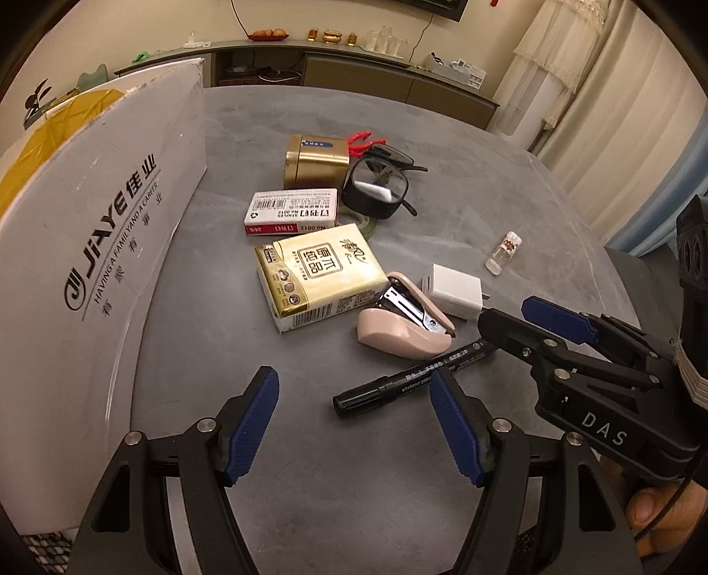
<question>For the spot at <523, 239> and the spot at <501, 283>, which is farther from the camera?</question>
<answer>the spot at <523, 239></answer>
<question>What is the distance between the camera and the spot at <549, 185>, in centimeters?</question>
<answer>around 46 cm</answer>
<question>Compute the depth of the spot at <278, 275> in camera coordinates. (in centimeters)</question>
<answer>around 16 cm</answer>
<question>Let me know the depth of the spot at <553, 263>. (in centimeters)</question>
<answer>around 29 cm</answer>
